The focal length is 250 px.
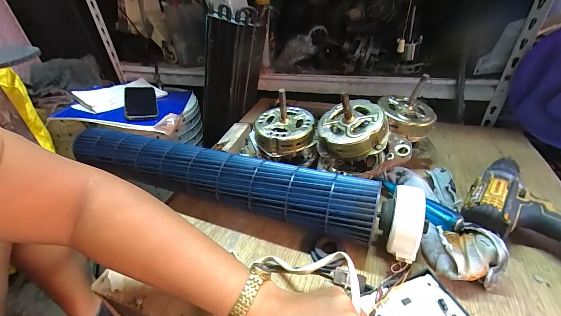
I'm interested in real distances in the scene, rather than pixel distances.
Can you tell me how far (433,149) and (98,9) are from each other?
3.314 feet

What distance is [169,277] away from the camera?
0.243 m

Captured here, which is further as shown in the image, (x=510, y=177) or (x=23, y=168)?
(x=510, y=177)

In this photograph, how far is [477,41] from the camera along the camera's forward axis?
57.5 cm

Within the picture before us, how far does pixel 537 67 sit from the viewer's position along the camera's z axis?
1.797ft

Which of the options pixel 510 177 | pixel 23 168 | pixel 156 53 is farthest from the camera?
pixel 156 53

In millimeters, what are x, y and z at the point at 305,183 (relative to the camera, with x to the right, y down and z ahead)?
(34, 35, 353)

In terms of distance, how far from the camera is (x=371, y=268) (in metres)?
0.334

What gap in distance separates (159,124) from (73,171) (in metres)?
0.429

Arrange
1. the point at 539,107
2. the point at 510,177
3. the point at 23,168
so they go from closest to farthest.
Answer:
1. the point at 23,168
2. the point at 510,177
3. the point at 539,107

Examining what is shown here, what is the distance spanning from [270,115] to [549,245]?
0.449 m

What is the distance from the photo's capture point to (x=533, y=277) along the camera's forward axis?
30.8 centimetres

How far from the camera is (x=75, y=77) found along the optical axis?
0.791 meters

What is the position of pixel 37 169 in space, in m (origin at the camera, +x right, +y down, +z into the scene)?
(-0.202, 0.009, 0.212)

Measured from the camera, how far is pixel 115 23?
2.833 ft

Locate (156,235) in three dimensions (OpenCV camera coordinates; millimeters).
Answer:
(-121, 75, 249)

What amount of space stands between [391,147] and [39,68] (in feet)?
3.202

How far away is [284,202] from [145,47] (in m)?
0.872

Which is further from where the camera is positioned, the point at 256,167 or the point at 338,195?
the point at 256,167

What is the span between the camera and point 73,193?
230 millimetres

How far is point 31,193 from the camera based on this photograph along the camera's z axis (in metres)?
0.204

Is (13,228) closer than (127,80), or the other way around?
(13,228)

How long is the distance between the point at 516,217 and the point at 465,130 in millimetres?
324
